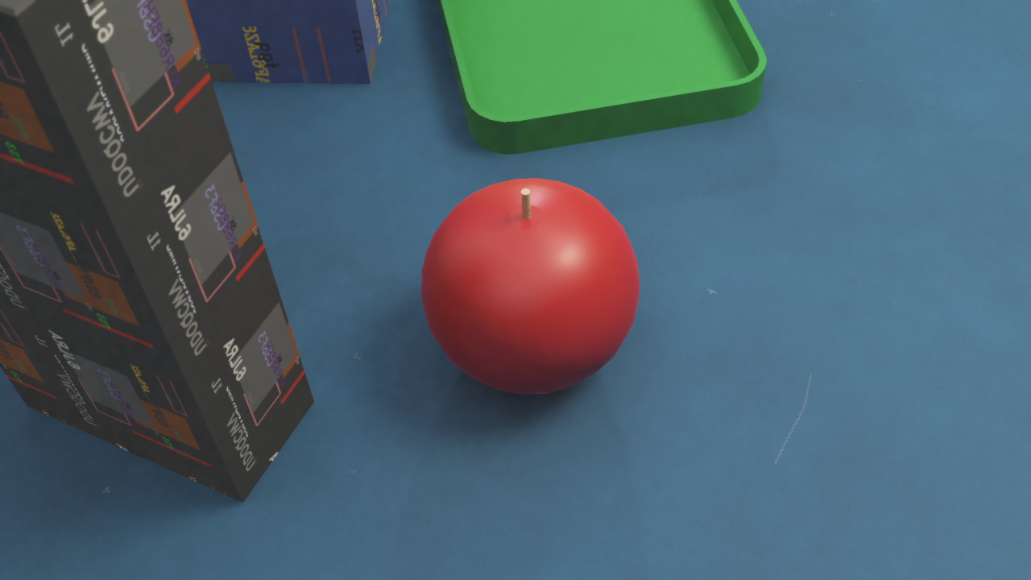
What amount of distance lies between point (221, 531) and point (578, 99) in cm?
21.2

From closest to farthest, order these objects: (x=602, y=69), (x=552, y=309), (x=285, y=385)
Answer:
(x=552, y=309), (x=285, y=385), (x=602, y=69)

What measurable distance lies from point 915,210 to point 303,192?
8.70 inches

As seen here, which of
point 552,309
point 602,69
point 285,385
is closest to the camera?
point 552,309

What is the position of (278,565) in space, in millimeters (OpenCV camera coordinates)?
(-67, 78, 315)

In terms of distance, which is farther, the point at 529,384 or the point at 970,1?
the point at 970,1

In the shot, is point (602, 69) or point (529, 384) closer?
point (529, 384)

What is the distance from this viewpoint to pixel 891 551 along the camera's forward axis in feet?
1.018

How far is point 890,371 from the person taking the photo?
1.145 feet

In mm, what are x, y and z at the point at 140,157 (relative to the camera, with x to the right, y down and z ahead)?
(-80, -28, 236)

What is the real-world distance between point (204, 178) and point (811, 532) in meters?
0.192

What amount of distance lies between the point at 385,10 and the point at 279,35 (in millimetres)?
59

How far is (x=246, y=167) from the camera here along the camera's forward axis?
420 millimetres

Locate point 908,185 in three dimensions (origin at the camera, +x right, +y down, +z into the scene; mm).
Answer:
(142, -38, 400)

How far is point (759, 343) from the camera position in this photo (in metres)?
0.358

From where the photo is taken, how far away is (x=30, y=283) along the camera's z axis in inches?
10.96

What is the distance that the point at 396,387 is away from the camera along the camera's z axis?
1.156 ft

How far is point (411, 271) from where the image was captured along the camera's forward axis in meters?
0.383

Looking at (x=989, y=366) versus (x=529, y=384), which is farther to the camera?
(x=989, y=366)

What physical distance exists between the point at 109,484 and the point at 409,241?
5.04 inches

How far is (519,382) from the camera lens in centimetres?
32.0

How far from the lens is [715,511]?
320 millimetres

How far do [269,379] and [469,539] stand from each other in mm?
74
